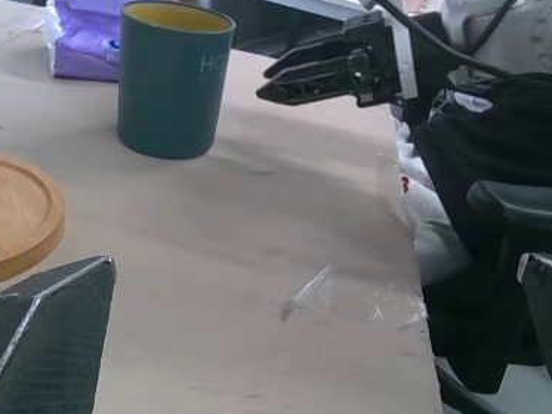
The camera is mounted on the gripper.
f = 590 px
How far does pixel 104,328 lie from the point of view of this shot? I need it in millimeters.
Roughly 93 millimeters.
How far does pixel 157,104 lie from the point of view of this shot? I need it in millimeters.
Roughly 390 millimeters.
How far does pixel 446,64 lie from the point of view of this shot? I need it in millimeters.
Roughly 394 millimeters.
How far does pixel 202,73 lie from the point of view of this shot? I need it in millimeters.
Roughly 383 millimeters.
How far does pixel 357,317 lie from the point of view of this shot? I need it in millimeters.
Roughly 303 millimeters.
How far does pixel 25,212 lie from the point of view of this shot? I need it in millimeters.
Roughly 308 millimeters.
